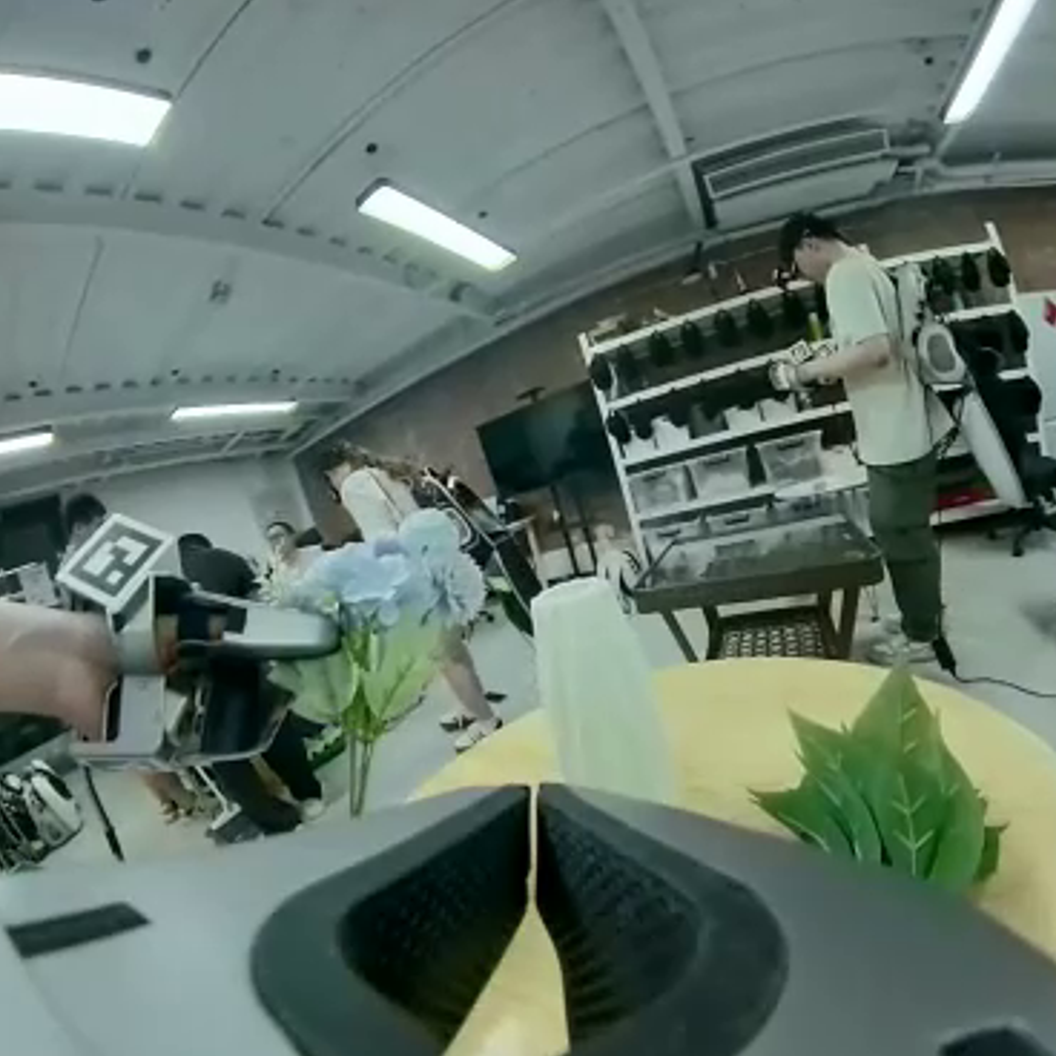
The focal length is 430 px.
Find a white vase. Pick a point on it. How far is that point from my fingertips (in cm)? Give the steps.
Where the fingertips would meet: pixel (514, 782), depth: about 10.7 cm
White vase: pixel (589, 655), depth: about 22.8 cm
Ahead = object depth - fingertip depth = 22.8 - 10.7 = 12.1 cm
Right of the fingertips: about 3.3 cm
Down from the fingertips: about -1.2 cm
Distance = sqrt(ahead^2 + right^2 + down^2) = sqrt(12.1^2 + 3.3^2 + (-1.2)^2) = 12.6 cm
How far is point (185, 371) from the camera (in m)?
2.809
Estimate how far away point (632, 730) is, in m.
0.234
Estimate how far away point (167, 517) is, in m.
3.823
